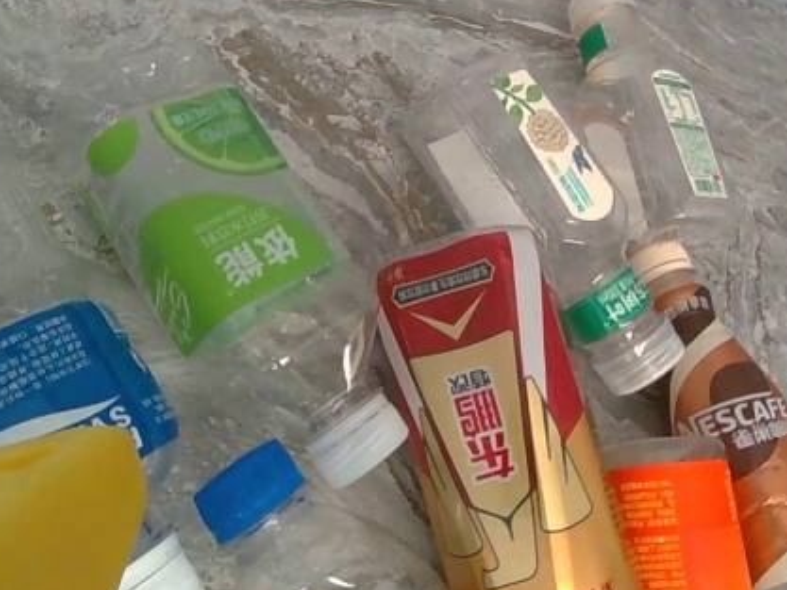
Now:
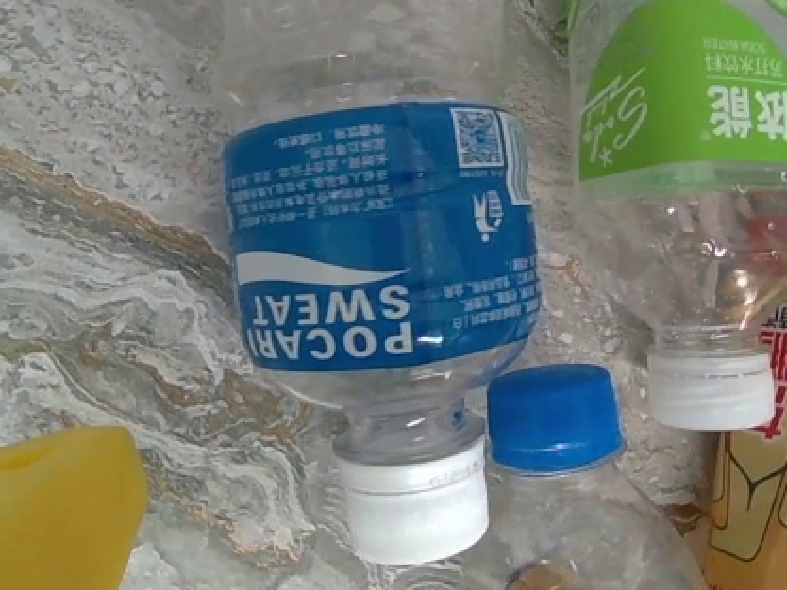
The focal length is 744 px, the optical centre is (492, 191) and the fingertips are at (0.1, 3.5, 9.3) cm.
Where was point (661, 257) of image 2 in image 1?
[252, 386]
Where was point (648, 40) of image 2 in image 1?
[160, 246]
